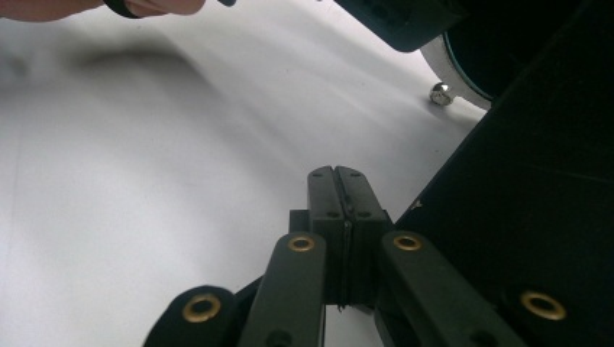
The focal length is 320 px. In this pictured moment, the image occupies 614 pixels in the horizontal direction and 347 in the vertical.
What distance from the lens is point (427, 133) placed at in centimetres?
15.1

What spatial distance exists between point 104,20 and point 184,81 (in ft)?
0.254

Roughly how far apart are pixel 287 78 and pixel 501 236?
12.7 cm

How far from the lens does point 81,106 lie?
14.9cm

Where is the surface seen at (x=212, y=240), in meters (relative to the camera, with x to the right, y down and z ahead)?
(-0.035, 0.025, 0.115)

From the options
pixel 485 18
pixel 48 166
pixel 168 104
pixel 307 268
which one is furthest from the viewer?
pixel 168 104

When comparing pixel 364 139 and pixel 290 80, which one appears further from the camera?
pixel 290 80

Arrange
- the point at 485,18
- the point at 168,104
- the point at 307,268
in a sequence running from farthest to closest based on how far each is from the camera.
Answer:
the point at 168,104 → the point at 485,18 → the point at 307,268

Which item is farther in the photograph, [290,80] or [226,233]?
[290,80]

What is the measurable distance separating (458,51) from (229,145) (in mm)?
99

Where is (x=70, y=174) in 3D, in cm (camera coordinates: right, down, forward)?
(-9.7, 0.0, 12.8)

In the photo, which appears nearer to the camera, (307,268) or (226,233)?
(307,268)

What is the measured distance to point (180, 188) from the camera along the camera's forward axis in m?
0.127

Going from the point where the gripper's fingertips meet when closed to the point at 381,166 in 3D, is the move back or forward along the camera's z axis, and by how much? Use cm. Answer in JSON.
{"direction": "forward", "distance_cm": 2.6}

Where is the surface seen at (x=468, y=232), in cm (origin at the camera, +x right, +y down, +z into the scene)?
(4.0, 1.5, 7.7)

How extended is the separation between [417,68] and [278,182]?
0.109 meters

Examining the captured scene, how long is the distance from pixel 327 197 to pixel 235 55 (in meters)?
0.125

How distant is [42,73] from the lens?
0.159 m

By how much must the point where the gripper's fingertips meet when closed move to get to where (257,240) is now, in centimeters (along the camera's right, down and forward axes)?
(-2.7, 1.8, 0.4)

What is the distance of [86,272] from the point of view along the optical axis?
10.6 cm

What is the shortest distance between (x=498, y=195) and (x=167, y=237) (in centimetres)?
10.6

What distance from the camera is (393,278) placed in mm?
62

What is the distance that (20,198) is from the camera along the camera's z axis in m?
0.120

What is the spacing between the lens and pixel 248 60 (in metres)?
0.175

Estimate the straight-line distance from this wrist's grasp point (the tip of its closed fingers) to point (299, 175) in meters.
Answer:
0.025

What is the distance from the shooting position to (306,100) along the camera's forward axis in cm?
15.9

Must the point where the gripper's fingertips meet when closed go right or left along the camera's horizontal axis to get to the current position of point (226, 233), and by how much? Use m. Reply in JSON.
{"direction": "left", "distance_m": 0.039}
